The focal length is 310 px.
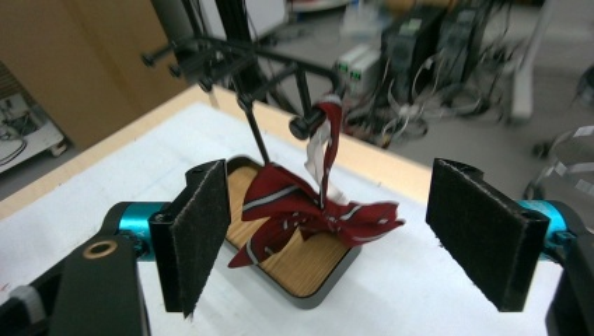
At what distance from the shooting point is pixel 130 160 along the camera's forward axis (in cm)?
48.1

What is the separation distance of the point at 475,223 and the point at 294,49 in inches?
91.72

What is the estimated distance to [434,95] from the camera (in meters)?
1.538

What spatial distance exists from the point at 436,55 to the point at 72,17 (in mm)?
1732

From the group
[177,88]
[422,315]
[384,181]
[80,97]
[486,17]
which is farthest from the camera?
[177,88]

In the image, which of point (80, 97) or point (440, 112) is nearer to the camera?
point (440, 112)

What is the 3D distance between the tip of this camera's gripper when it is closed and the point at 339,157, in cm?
32.6

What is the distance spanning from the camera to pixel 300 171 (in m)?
0.400

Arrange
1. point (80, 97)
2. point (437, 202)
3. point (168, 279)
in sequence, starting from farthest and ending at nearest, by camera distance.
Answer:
point (80, 97) > point (437, 202) > point (168, 279)

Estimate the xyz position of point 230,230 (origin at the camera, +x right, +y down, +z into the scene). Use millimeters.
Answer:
(-74, 70, 338)

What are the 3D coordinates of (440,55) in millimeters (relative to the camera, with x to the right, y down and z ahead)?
(687, -537, 1449)

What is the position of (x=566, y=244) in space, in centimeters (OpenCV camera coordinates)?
(5.7, 1.6, 6.4)

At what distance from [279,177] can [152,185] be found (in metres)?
0.296

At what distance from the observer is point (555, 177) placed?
1.065 meters

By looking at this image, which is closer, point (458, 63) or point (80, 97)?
point (458, 63)

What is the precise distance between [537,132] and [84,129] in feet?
7.274

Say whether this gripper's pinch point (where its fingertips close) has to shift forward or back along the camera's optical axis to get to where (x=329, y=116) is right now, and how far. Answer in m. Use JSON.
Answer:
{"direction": "forward", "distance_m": 0.062}

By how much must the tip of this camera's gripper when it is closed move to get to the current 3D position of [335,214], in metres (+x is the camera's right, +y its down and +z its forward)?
(0.021, 0.030, 0.121)

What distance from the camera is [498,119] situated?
135.9 cm

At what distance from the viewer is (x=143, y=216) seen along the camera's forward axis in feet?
0.236

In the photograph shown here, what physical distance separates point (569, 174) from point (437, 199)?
1.267 m

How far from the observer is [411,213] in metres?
0.329

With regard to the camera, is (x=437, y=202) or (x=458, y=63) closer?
(x=437, y=202)

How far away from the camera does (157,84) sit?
5.964 feet

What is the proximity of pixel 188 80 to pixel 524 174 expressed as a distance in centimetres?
191.0

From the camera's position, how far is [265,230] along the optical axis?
245 millimetres

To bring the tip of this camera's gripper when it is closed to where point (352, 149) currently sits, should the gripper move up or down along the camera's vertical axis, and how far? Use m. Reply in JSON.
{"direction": "up", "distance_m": 0.033}
